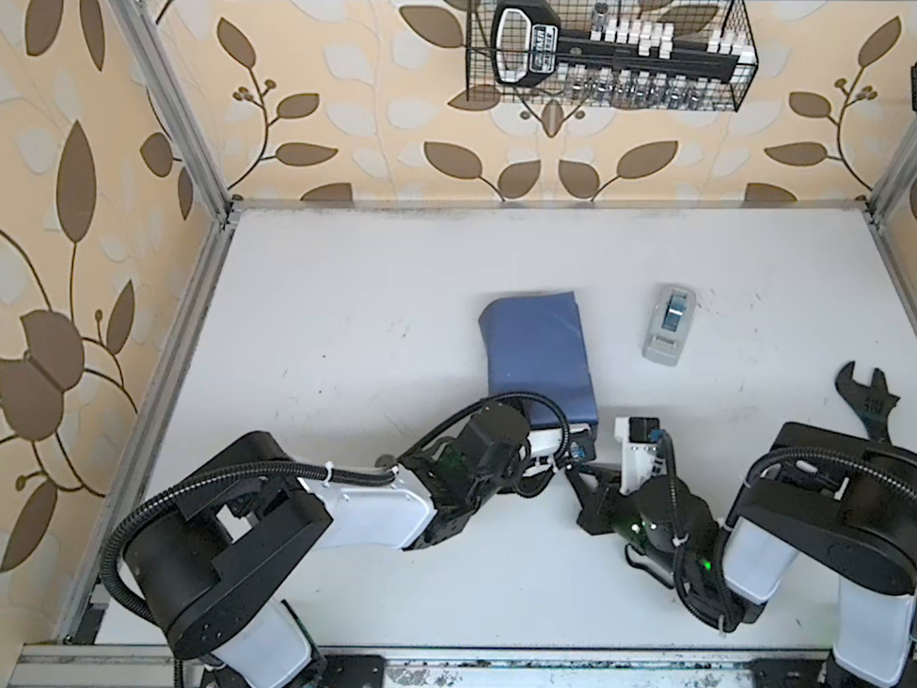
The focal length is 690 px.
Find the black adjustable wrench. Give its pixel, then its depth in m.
(872, 404), 0.967 m
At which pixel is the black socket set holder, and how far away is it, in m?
(530, 48), 0.858 m
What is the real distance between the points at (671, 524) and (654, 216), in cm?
63.4
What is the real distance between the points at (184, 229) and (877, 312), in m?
1.13
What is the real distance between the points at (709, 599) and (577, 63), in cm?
63.1
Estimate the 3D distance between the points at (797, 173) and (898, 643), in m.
0.81
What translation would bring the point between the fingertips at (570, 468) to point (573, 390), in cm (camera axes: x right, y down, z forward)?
0.7, -9.7, 3.0
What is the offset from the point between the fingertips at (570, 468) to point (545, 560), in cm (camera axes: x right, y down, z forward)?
-3.5, 9.8, -5.5
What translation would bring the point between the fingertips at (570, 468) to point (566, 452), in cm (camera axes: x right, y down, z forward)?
-1.6, -5.5, -13.3
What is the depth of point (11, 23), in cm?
76.5
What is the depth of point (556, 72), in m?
0.89
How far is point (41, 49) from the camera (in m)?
0.82
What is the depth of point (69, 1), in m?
0.86
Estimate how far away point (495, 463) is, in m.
0.71
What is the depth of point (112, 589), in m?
0.46
